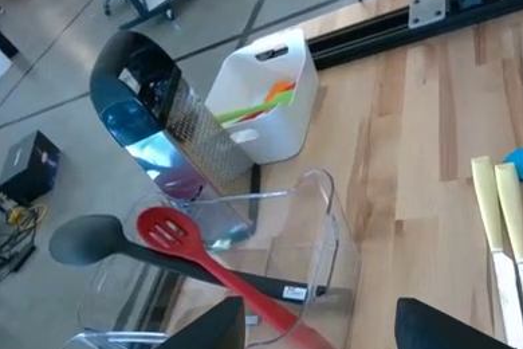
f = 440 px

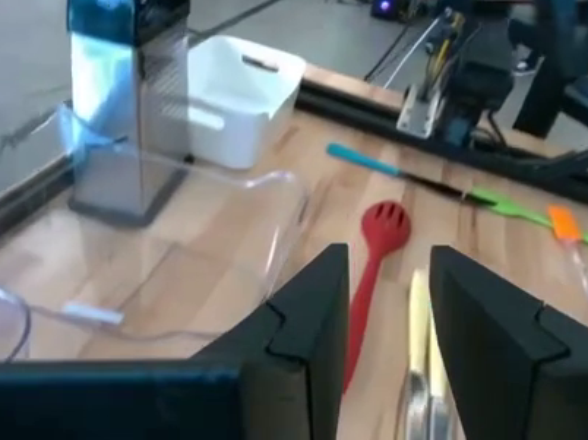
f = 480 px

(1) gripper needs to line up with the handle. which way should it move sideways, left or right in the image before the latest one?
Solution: Right
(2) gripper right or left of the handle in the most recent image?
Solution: Left
